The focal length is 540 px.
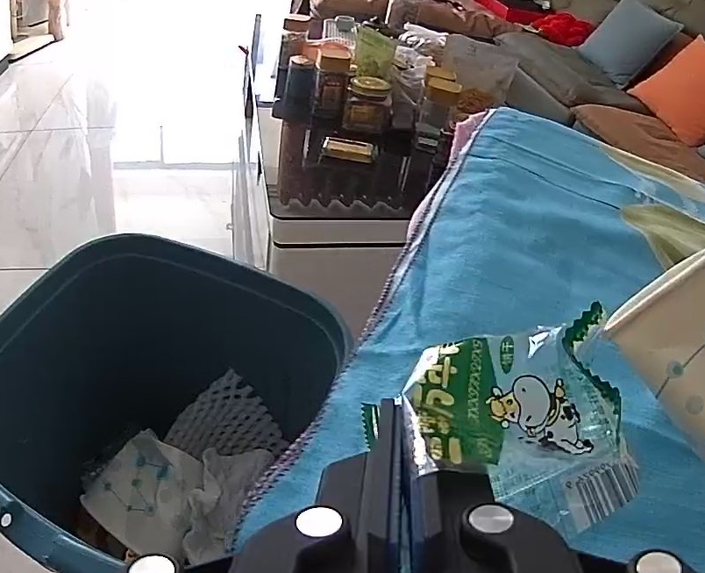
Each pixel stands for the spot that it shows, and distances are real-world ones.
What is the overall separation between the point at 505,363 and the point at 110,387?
0.303m

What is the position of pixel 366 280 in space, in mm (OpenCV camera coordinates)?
(24, -10, 888)

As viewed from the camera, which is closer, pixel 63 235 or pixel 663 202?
pixel 663 202

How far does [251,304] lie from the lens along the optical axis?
0.313 m

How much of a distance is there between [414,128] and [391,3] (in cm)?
88.5

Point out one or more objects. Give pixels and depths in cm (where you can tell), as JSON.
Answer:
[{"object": "bench", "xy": [702, 552], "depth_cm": 15.5}, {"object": "teal bin", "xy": [45, 376], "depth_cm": 28.5}, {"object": "clear snack wrapper", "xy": [509, 411]}]

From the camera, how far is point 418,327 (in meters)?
0.225

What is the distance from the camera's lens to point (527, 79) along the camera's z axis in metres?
1.923

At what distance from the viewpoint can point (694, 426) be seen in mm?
136

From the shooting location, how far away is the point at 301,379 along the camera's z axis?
12.71 inches

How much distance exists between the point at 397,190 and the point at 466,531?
2.896 feet

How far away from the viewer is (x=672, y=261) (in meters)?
0.306

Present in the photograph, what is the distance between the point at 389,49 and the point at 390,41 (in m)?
0.018

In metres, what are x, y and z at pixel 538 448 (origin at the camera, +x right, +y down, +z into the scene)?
(0.039, 0.035, 0.107)

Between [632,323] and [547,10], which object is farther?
[547,10]

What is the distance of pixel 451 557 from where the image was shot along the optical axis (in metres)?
0.073

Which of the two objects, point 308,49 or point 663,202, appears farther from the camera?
point 308,49

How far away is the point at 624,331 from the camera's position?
0.142 metres
